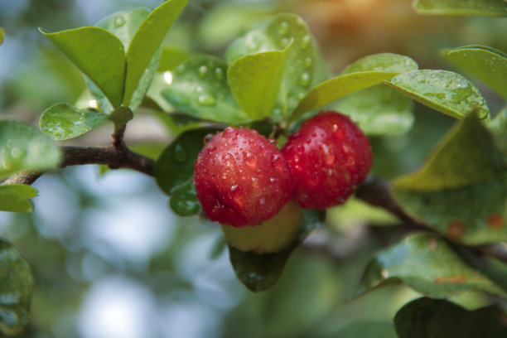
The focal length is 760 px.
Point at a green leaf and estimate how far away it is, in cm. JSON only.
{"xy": [355, 79], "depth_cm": 13.1}
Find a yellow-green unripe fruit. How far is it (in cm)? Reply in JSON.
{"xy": [267, 232], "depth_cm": 14.6}
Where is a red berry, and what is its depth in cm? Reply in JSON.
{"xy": [241, 178], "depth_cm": 13.0}
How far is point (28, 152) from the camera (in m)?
0.11
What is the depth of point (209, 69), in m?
0.16
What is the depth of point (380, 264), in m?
0.15
